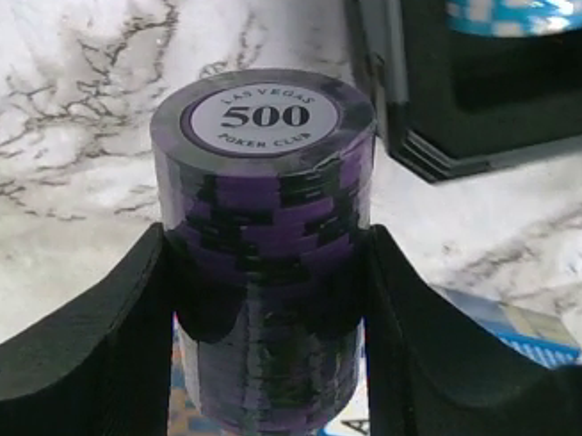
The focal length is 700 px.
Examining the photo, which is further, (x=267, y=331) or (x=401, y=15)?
(x=401, y=15)

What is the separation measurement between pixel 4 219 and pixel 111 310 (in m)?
0.150

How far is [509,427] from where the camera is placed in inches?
1.76

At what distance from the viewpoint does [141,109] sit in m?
0.220

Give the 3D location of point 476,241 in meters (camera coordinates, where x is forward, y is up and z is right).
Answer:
(0.265, -0.008, 0.070)

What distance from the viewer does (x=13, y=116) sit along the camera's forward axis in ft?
0.704

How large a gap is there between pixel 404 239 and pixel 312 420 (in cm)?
12.6

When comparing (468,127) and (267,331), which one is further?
(468,127)

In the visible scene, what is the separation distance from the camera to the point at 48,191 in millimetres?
228

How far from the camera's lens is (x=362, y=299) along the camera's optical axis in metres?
0.110

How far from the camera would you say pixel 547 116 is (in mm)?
184

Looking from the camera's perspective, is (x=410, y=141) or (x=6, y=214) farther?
(x=6, y=214)

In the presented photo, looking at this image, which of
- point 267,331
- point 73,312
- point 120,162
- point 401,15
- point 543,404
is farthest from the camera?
point 120,162

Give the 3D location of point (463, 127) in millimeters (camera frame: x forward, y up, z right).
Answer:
(182, 24, 46)

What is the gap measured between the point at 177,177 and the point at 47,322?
3.2 centimetres

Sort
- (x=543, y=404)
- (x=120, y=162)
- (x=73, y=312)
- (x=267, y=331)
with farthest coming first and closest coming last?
(x=120, y=162), (x=267, y=331), (x=73, y=312), (x=543, y=404)

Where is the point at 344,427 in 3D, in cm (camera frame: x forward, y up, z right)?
(27.3, -7.9, 2.0)

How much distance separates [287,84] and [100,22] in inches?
3.83

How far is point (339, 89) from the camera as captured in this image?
13.0cm

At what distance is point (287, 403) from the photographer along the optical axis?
0.139m

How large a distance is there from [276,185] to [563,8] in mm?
87

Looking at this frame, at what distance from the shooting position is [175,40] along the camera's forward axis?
0.210 m
